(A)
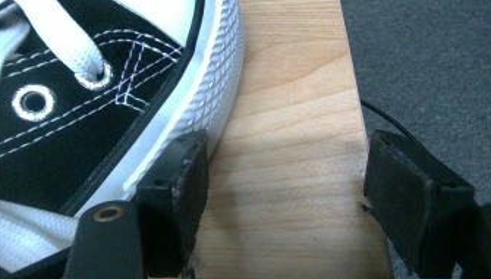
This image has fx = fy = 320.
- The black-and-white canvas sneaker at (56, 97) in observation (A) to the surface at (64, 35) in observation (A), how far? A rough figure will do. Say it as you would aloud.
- two centimetres
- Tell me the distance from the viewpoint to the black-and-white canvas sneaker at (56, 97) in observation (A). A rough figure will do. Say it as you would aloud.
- ten centimetres
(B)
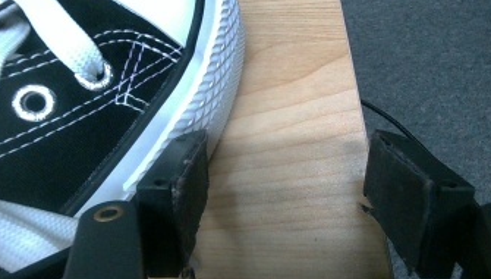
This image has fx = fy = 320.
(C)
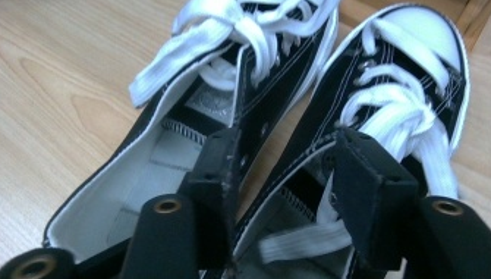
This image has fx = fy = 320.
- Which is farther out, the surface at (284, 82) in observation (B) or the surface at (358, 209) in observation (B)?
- the surface at (284, 82) in observation (B)
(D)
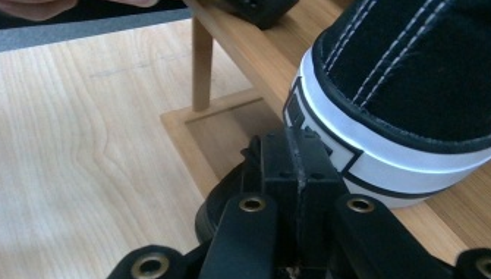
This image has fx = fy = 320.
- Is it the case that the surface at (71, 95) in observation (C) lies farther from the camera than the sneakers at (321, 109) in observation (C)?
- yes
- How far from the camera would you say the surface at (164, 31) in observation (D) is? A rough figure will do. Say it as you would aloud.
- forty-seven centimetres
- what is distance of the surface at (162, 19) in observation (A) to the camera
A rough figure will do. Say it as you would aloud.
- twelve centimetres
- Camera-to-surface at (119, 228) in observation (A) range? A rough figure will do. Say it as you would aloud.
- six centimetres
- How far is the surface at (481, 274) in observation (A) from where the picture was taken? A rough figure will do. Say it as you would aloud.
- six centimetres
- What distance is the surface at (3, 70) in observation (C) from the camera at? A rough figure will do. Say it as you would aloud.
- twenty-four centimetres
